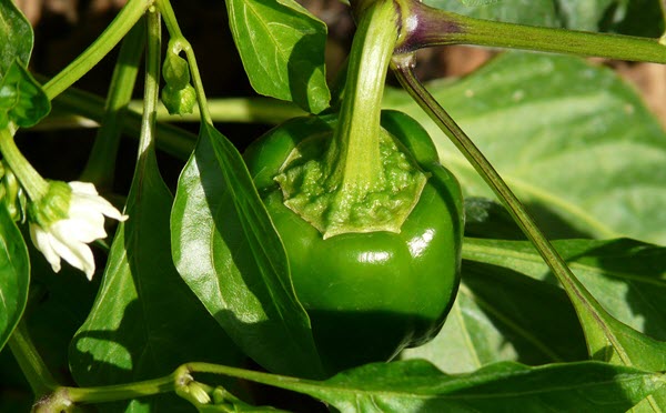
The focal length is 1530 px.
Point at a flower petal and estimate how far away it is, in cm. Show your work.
Location: (97, 205)
Edges: (72, 197), (127, 217)
Apparent span = sqrt((127 - 72)^2 + (217 - 197)^2) = 59 px
Actual span: about 1.7 cm
Depth = focal length * actual span / apparent span = 1530 * 1.7 / 59 = 44.1 cm
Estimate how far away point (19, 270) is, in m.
0.437
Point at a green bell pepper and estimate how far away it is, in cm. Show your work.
Location: (369, 264)
Edges: (315, 118), (404, 346)
Apparent span = sqrt((404 - 315)^2 + (346 - 118)^2) = 245 px
Actual span: about 7.8 cm
Depth = focal length * actual span / apparent span = 1530 * 7.8 / 245 = 48.7 cm
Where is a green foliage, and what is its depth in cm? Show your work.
Location: (238, 259)
Edges: (202, 126), (289, 372)
Apparent span = sqrt((289 - 202)^2 + (372 - 126)^2) = 261 px
Actual span: about 7.9 cm
Depth = focal length * actual span / apparent span = 1530 * 7.9 / 261 = 46.3 cm
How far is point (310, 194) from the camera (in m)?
0.481
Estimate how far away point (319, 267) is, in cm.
47.7
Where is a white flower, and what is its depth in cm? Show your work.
Location: (70, 223)
Edges: (57, 271), (82, 182)
Apparent span = sqrt((82 - 57)^2 + (271 - 182)^2) = 92 px
Actual span: about 2.6 cm
Depth = focal length * actual span / apparent span = 1530 * 2.6 / 92 = 43.2 cm
